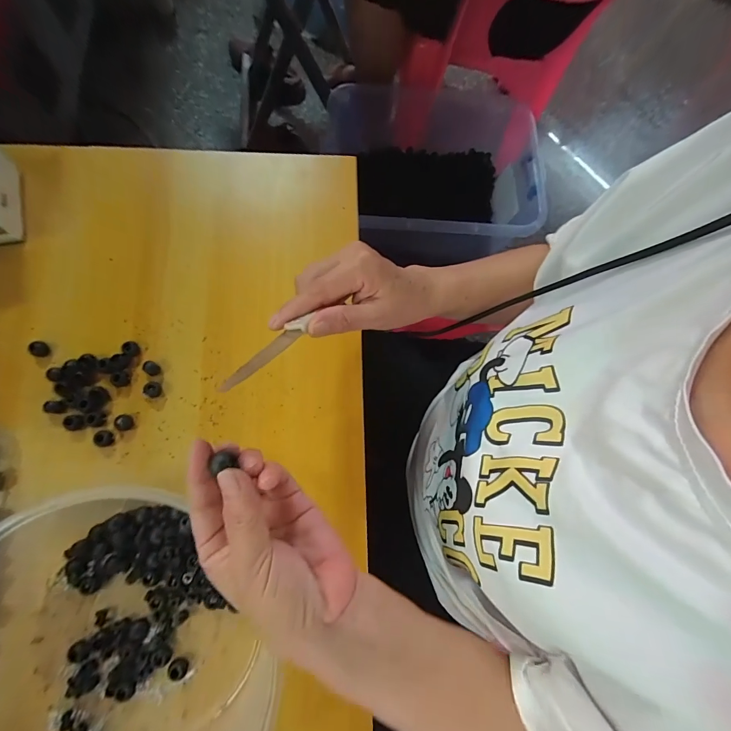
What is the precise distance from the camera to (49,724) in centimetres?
28.8

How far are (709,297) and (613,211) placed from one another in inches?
4.75

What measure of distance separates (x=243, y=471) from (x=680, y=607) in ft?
0.67

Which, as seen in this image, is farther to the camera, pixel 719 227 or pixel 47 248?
pixel 47 248

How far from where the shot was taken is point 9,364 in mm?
356

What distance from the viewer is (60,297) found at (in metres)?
0.38

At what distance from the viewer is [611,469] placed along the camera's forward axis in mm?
187

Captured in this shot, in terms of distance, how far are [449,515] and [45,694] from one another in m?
0.36

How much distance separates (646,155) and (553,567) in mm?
1792

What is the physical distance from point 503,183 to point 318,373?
936 mm

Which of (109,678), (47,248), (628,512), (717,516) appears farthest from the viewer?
(47,248)

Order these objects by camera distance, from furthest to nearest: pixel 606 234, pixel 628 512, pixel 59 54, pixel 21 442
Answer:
pixel 59 54 > pixel 21 442 > pixel 606 234 > pixel 628 512

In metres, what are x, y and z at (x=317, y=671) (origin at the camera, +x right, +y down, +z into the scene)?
(-0.027, 0.171, 0.202)

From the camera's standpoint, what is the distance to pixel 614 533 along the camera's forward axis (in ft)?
0.58

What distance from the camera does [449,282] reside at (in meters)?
0.33

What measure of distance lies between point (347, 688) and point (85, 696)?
0.826 feet

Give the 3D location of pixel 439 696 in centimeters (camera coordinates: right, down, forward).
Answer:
(4.6, 20.4, 22.3)

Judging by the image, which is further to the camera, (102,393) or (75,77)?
(75,77)

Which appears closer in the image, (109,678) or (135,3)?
(109,678)

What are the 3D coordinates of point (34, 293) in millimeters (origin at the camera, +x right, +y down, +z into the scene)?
(-341, -74, 373)

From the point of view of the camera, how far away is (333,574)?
21.4 centimetres

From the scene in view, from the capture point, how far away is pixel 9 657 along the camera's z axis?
12.00 inches

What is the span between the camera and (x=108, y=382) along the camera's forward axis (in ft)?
1.16
